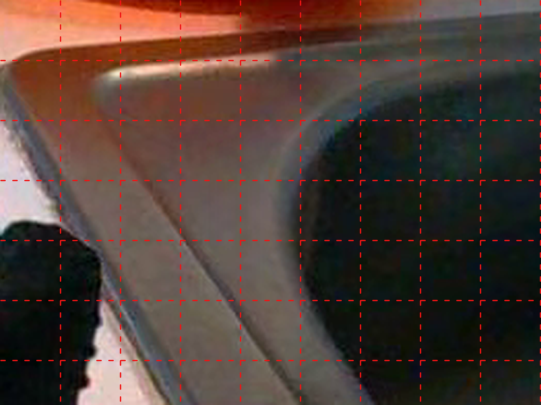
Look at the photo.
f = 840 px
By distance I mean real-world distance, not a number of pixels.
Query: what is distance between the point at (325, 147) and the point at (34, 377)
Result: roughly 16.0 cm
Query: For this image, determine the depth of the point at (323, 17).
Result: roughly 30.3 cm
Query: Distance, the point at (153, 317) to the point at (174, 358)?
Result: roughly 1.2 cm
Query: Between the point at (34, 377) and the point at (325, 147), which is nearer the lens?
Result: the point at (34, 377)
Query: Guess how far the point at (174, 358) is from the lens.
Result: roughly 14.8 cm
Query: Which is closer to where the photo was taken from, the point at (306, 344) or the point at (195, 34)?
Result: the point at (306, 344)
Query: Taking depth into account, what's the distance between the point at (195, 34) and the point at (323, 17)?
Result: roughly 5.3 cm
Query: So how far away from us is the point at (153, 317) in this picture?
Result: roughly 15.7 cm
